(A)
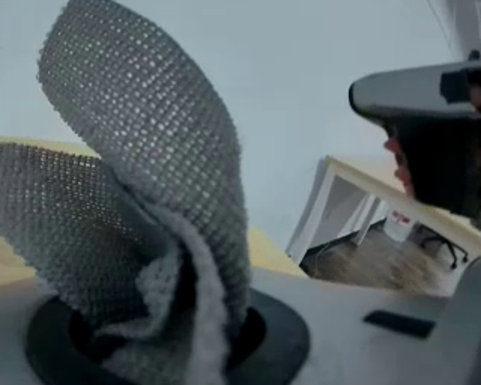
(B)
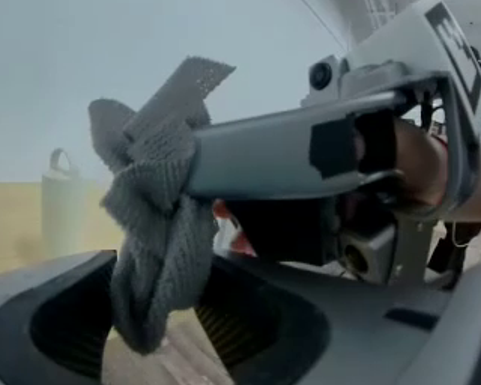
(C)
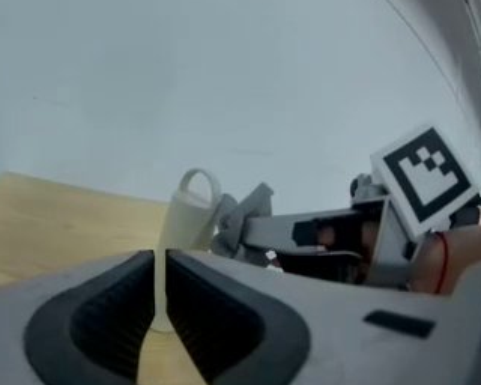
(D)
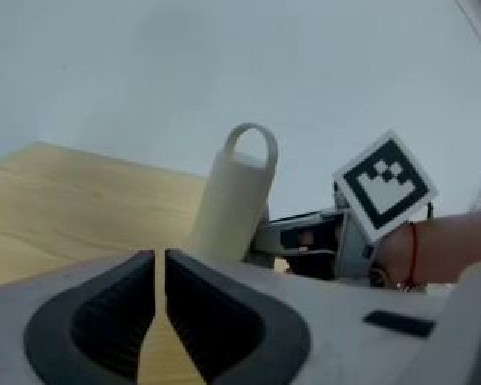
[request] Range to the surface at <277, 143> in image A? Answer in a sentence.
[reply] From the lens, the surface at <277, 143> in image A is about 94 cm away.
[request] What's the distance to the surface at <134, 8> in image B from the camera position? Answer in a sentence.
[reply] From the lens, the surface at <134, 8> in image B is about 57 cm away.
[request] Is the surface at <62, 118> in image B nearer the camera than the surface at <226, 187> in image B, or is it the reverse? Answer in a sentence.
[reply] Looking at the surface at <62, 118> in image B and the surface at <226, 187> in image B, what sits nearer the lens is the surface at <226, 187> in image B.
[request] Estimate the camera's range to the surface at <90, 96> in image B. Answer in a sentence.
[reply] In camera coordinates, the surface at <90, 96> in image B has a depth of 58 cm.
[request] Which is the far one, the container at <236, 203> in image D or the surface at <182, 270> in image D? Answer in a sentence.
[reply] Between the container at <236, 203> in image D and the surface at <182, 270> in image D, the greater distance from the camera belongs to the container at <236, 203> in image D.
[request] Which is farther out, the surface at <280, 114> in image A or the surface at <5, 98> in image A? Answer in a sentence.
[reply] Depth comparison of the surface at <280, 114> in image A and the surface at <5, 98> in image A: the farther is the surface at <280, 114> in image A.
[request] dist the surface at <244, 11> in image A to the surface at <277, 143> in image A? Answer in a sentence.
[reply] The direct distance between the surface at <244, 11> in image A and the surface at <277, 143> in image A works out to 51 cm.
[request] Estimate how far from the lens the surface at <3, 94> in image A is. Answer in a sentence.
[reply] From where the picture was taken, the surface at <3, 94> in image A is about 32 cm away.
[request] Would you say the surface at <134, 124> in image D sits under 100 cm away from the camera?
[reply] yes
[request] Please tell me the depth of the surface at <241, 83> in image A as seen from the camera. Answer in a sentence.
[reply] Judging by eye, the surface at <241, 83> in image A is 70 cm from the camera.
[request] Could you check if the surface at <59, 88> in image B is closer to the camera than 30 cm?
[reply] no
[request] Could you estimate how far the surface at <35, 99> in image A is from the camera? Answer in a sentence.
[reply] In camera coordinates, the surface at <35, 99> in image A has a depth of 38 cm.
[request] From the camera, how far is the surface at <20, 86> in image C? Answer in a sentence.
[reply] The depth of the surface at <20, 86> in image C is 38 cm.
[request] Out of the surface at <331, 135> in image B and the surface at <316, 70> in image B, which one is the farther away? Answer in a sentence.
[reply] Measured from the camera, the farther of the surface at <331, 135> in image B and the surface at <316, 70> in image B is the surface at <316, 70> in image B.
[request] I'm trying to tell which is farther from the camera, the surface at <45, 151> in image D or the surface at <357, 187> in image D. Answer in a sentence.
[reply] Looking at the surface at <45, 151> in image D and the surface at <357, 187> in image D, the one further back is the surface at <45, 151> in image D.
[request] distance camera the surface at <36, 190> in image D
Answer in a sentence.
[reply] The z-distance from the camera to the surface at <36, 190> in image D is 31 cm.
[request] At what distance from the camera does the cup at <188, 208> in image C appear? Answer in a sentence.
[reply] The cup at <188, 208> in image C is at a depth of 23 cm.
